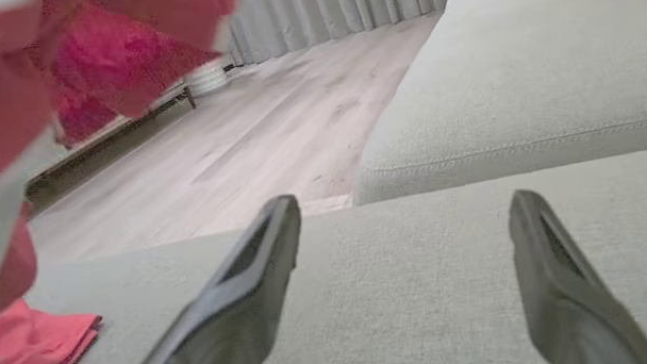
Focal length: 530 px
1. Which is farther away in this picture, point (348, 297) or point (360, 102)?
point (360, 102)
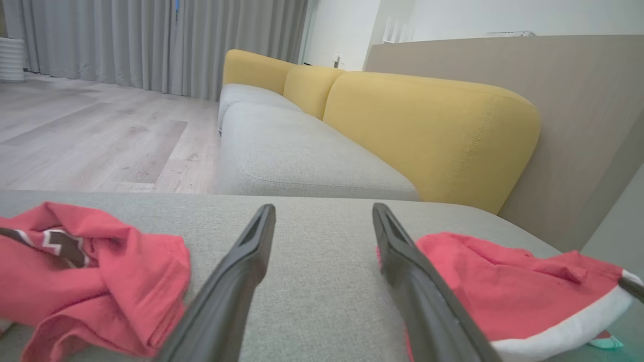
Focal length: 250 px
2. Which is farther away in this picture, point (62, 87) or point (170, 68)?
point (170, 68)
